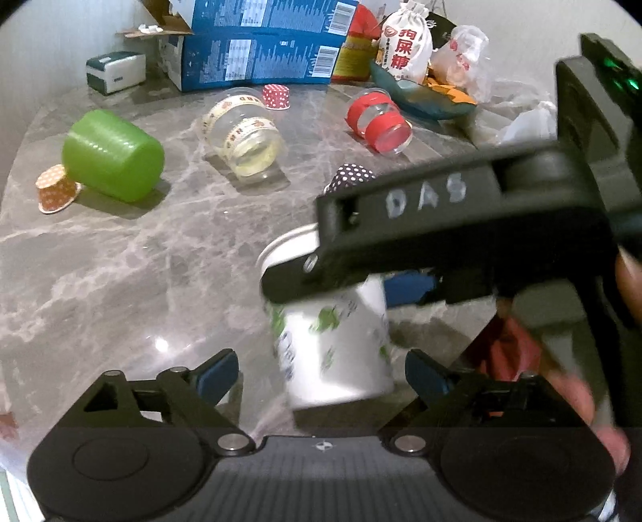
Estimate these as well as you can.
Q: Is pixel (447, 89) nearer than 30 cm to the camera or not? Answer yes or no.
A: No
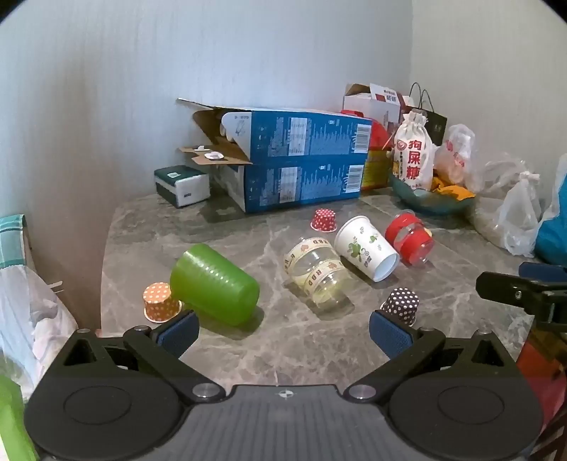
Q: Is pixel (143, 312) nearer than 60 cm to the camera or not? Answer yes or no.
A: Yes
